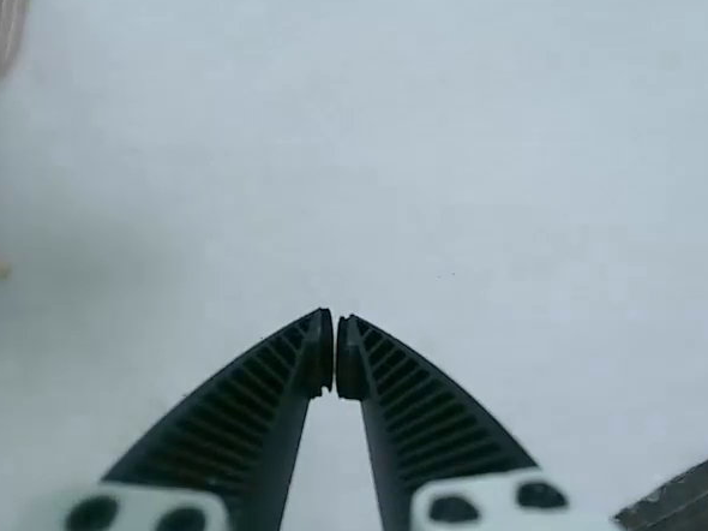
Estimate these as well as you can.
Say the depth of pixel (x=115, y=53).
19.7 cm
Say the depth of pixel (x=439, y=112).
21.6 cm
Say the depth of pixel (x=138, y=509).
7.4 cm
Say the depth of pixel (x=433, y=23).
21.1 cm
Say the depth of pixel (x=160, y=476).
8.3 cm
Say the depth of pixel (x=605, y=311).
23.8 cm
